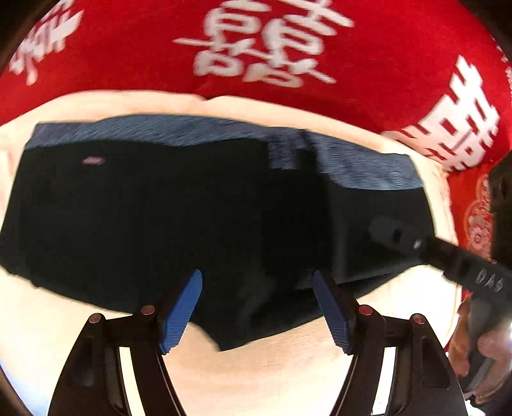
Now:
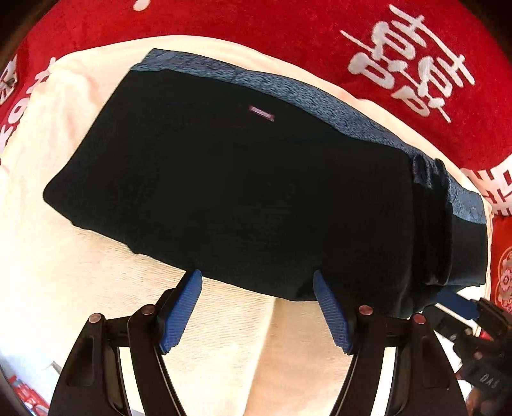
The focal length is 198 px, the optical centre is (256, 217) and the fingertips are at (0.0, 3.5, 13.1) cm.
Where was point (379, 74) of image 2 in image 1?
[225, 64]
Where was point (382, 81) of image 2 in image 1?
[230, 70]
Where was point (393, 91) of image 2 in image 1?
[243, 75]
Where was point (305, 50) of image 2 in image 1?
[151, 73]
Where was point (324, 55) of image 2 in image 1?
[169, 70]
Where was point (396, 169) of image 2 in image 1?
[244, 160]
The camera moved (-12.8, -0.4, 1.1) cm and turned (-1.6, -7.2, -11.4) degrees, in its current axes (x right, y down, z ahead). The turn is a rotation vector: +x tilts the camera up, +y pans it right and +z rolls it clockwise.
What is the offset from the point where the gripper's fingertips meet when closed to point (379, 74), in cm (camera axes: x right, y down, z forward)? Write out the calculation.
Match in image 1: (225, 64)
Lens distortion: too large to triangulate
Depth ~ 15.6 cm
Right of the camera ~ 14.8 cm
Down from the camera ~ -17.2 cm
From the fingertips = (right, down, depth) - fingertips = (14.8, -17.2, 15.6) - (0.0, 3.5, 13.1) = (14.8, -20.7, 2.5) cm
Is that point where the fingertips would close? no
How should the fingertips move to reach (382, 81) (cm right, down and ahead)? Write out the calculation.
Match in image 1: (230, 70)
Lens distortion: too large to triangulate
Depth ~ 16.3 cm
Right of the camera ~ 15.5 cm
Down from the camera ~ -16.7 cm
From the fingertips = (right, down, depth) - fingertips = (15.5, -16.7, 16.3) - (0.0, 3.5, 13.1) = (15.5, -20.2, 3.2) cm
Is that point where the fingertips would close? no
